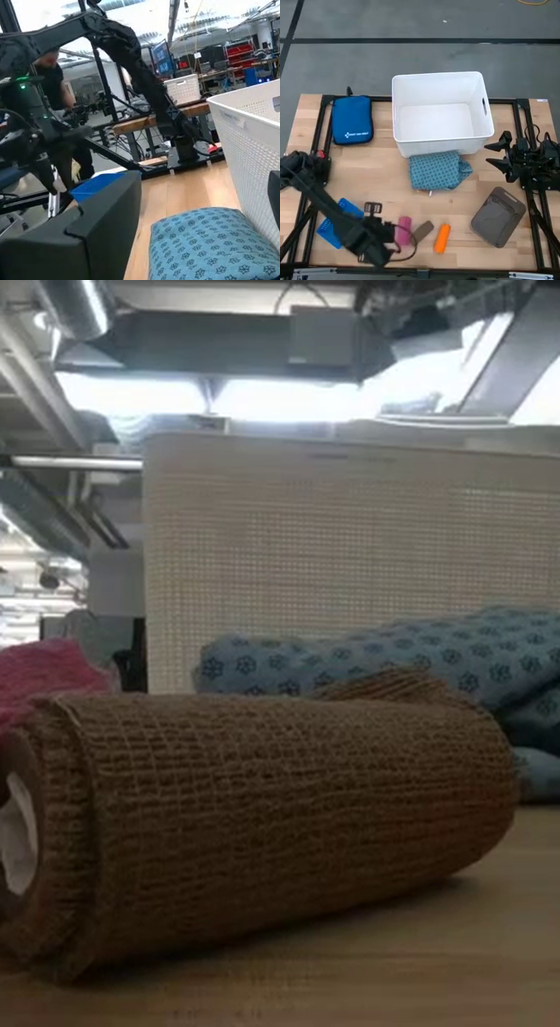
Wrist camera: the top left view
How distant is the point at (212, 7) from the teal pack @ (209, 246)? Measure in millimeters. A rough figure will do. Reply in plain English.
That's roughly 5538 millimeters.
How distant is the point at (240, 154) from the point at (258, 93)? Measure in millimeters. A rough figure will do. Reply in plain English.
That's roughly 171 millimeters.
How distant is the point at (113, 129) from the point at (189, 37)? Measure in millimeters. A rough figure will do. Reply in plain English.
That's roughly 3791 millimeters.
